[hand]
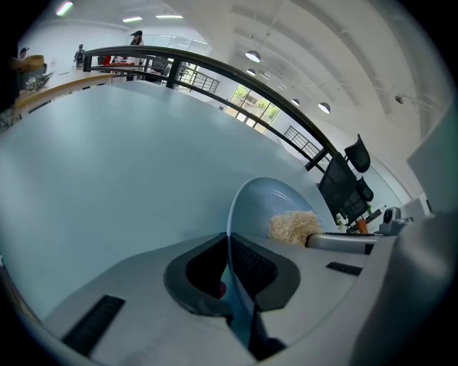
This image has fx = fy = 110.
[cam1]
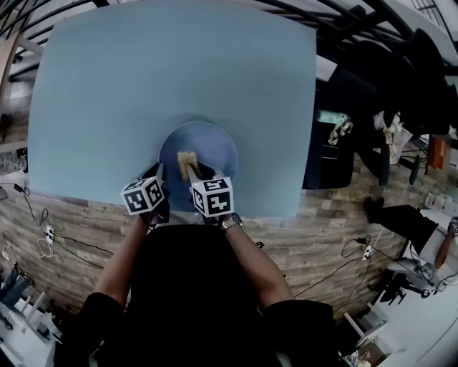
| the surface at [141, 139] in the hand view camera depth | 6.0 in. |
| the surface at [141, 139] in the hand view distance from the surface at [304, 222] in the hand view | 11.3 in. |
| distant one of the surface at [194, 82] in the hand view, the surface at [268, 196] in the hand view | The surface at [194, 82] in the hand view. |
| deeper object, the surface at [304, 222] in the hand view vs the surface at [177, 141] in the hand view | The surface at [177, 141] in the hand view. |
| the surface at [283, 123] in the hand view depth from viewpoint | 209.3 in. |
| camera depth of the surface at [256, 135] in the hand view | 19.9 in. |
